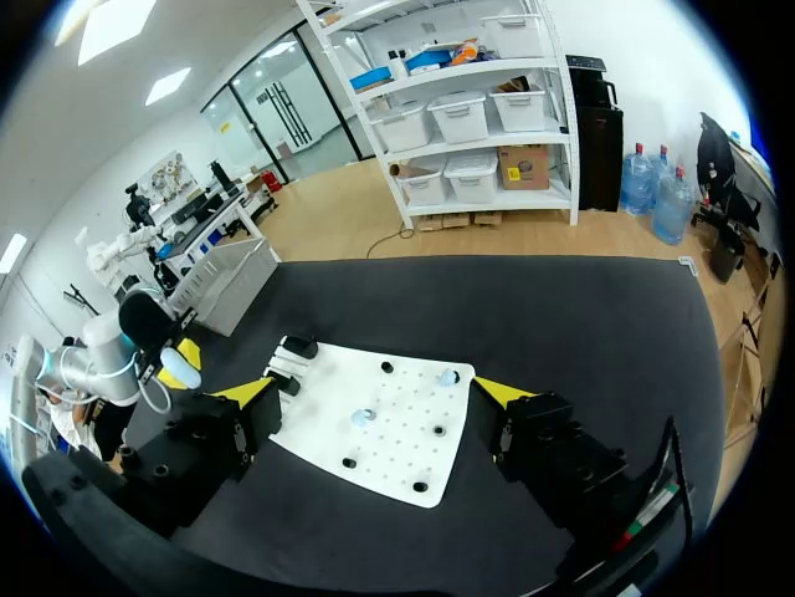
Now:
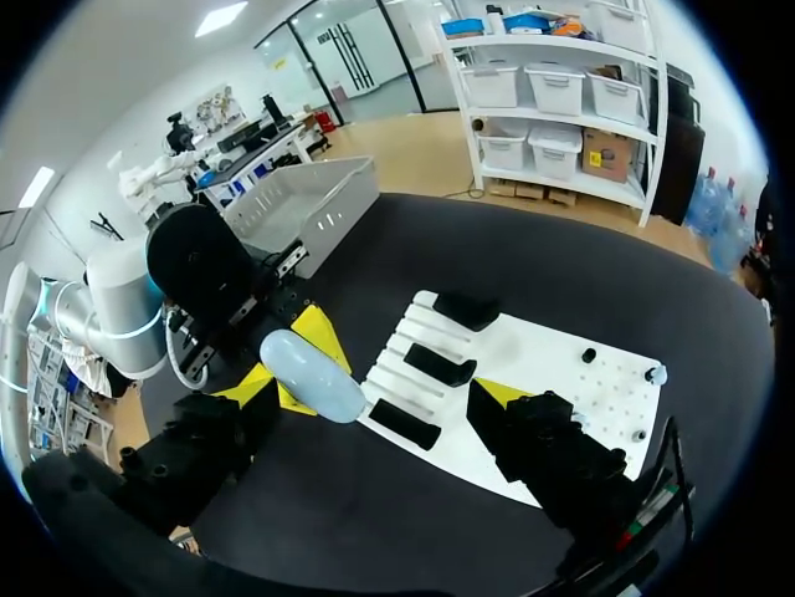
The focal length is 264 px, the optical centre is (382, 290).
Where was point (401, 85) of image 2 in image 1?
[338, 135]
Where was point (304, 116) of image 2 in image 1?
[252, 177]
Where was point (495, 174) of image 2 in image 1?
[421, 212]
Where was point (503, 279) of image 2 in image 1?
[338, 319]
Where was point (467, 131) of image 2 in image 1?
[387, 177]
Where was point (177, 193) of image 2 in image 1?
[140, 265]
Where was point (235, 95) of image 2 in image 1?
[186, 162]
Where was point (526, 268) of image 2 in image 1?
[356, 307]
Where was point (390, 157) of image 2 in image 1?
[330, 210]
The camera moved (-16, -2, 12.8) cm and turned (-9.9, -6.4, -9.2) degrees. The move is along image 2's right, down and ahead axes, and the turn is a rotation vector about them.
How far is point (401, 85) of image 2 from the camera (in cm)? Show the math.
Same point in image 1: (338, 135)
Lens distortion: too large to triangulate
Depth ≈ 275.6 cm
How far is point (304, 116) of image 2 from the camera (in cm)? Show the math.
Same point in image 1: (252, 177)
Lens distortion: too large to triangulate
Depth ≈ 332.8 cm
